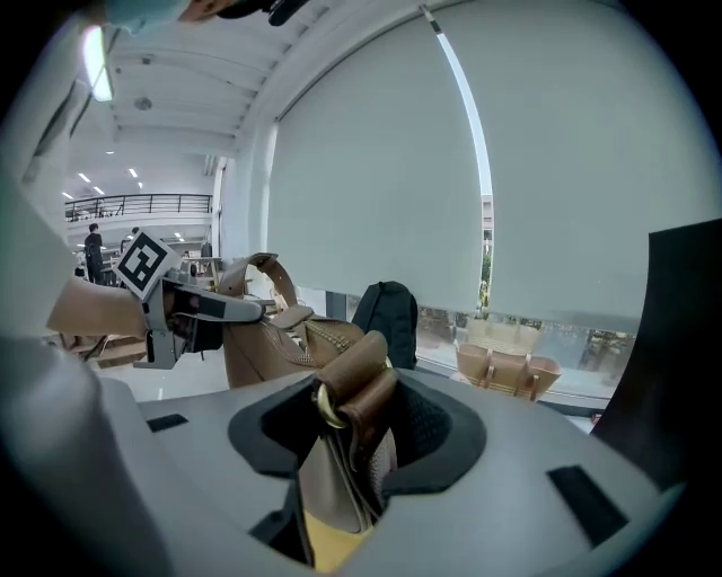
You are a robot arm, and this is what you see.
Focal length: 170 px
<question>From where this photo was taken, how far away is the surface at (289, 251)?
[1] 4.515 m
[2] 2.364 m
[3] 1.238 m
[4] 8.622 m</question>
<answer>3</answer>
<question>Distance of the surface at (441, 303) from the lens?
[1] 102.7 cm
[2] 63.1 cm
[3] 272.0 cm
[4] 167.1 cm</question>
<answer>2</answer>
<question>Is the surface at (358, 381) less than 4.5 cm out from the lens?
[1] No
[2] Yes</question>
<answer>1</answer>
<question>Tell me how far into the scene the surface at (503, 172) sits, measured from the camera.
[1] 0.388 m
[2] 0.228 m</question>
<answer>1</answer>
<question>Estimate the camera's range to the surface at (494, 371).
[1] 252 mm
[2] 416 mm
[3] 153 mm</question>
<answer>2</answer>
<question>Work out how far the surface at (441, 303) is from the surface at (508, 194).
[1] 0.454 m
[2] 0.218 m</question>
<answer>1</answer>
